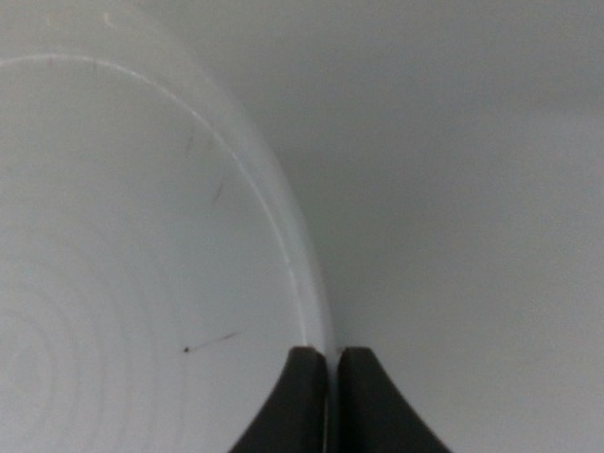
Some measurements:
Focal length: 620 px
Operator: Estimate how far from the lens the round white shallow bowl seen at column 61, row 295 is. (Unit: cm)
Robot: about 17.1 cm
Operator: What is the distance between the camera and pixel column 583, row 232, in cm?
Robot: about 20.3 cm
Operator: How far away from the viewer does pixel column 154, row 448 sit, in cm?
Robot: about 16.0 cm
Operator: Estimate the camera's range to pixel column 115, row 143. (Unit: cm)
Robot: about 17.2 cm
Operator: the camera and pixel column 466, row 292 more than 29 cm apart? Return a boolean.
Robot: false
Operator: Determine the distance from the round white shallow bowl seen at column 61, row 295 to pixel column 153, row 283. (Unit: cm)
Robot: about 2.7 cm
